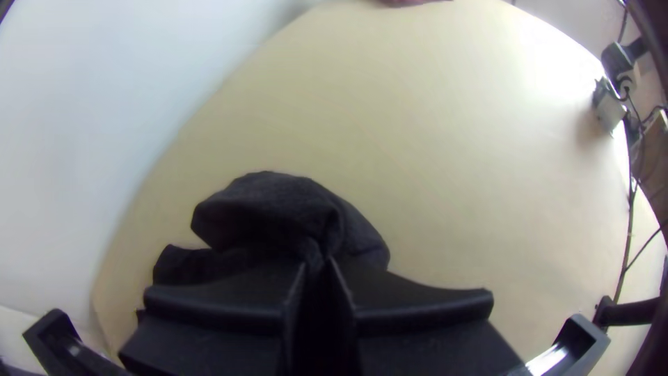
**Question:** Depth of the surface at (184, 88) from the viewer in mm? Just the number.
**Answer:** 461

**Question:** If I'm looking through this camera, how far away is the surface at (370, 96) in mm? Just the number.
**Answer:** 298

**Question:** What's the camera's distance to the surface at (458, 253) in mm? Just the number.
**Answer:** 199

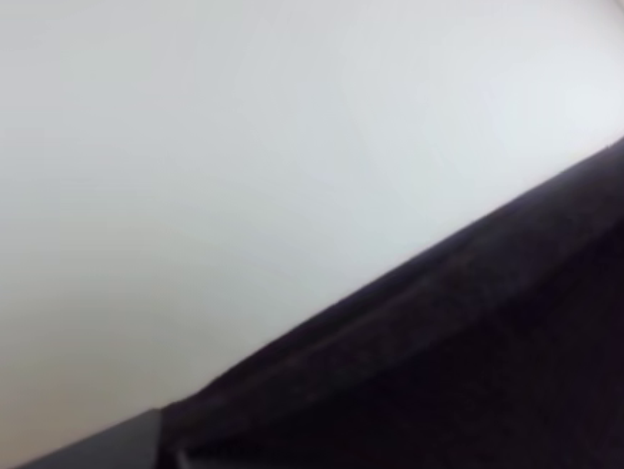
**Question:** Depth of the surface at (140, 117) from the viewer in mm? Just the number.
**Answer:** 352

**Question:** If I'm looking through this camera, how far away is the surface at (401, 29) in mm? Just the number.
**Answer:** 476

**Question:** What's the camera's distance to the surface at (272, 25) in mm? Just the number.
**Answer:** 427

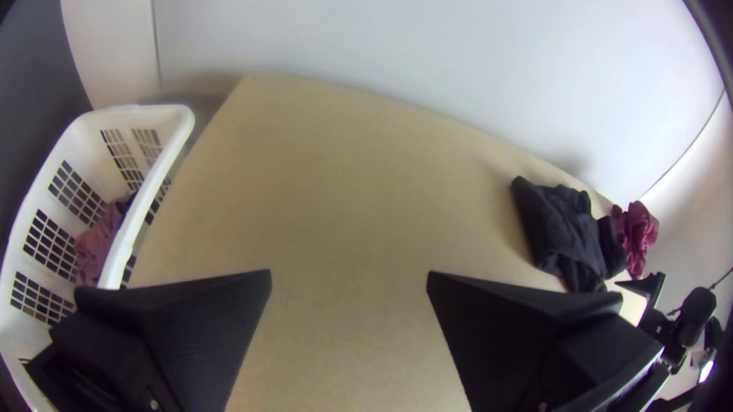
**Question:** Depth of the surface at (271, 149) from the viewer in mm? Just the number.
**Answer:** 344

**Question:** If I'm looking through this camera, how far away is the surface at (362, 292) in mm? Just the number.
**Answer:** 269

**Question:** What's the camera's distance to the surface at (187, 195) in mm? Just the number.
**Answer:** 283

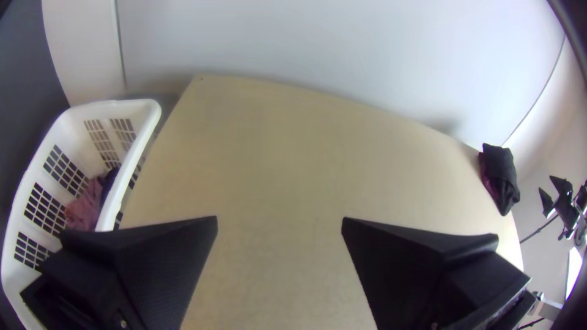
**Question:** Depth of the surface at (288, 195) from the viewer in mm? Just the number.
**Answer:** 326

**Question:** If I'm looking through this camera, how far away is the surface at (166, 179) in mm? Just the number.
**Answer:** 301

**Question:** What's the camera's distance to the surface at (341, 201) in mm? Just the number.
**Answer:** 336

